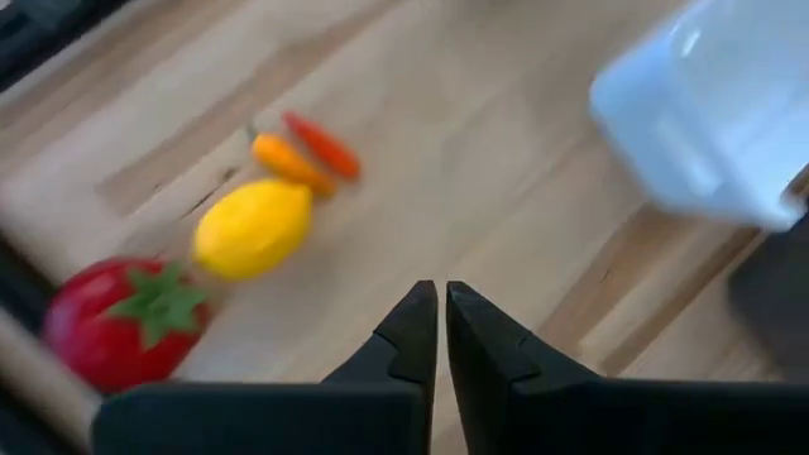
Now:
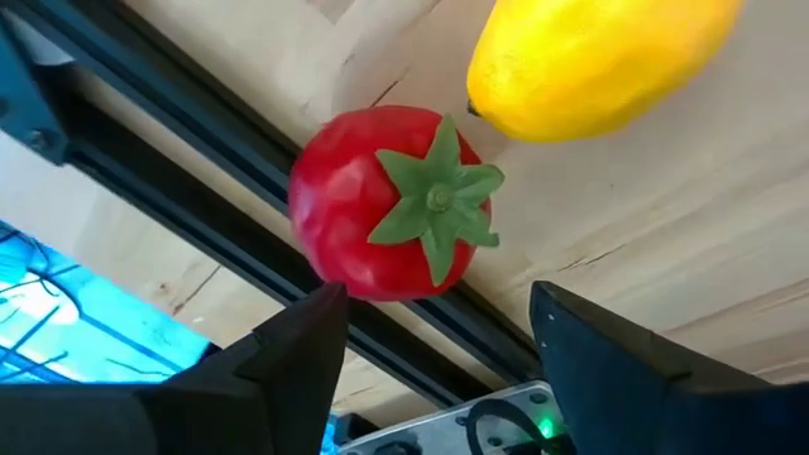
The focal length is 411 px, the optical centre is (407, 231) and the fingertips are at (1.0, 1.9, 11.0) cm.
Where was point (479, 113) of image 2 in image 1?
[195, 261]
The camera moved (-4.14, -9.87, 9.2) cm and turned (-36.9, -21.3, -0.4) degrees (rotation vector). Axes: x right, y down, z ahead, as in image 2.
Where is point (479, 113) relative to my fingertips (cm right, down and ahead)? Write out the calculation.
Match in image 1: (195, 261)
Lens distortion: small
Without the rotation = (195, 261) rotated by (36.9, 21.3, 0.4) degrees = (349, -23)
Disparity in y = -23 - 113 = -136 px
Pixels from centre = -23 - 231 = -254 px
Depth = (focal length * move down - pixels from centre * move ahead) / disparity = (411 * (-9.87) - (-254) * 9.2) / (-136) = (-4056.57 - (-2336.8)) / (-136) = -1719.77 / (-136) = 12.6 cm
Right of the camera = (x - centre x) * depth / focal length = (479 - 407) * 12.6 / 411 = 2.2 cm
Down from the camera = (y - centre y) * depth / focal length = (113 - 231) * 12.6 / 411 = -3.6 cm
From the fingertips = (right, down, depth) - fingertips = (2.2, -3.6, 12.6) - (1.0, 1.9, 11.0) = (1.2, -5.5, 1.6) cm
Between the fingers? no
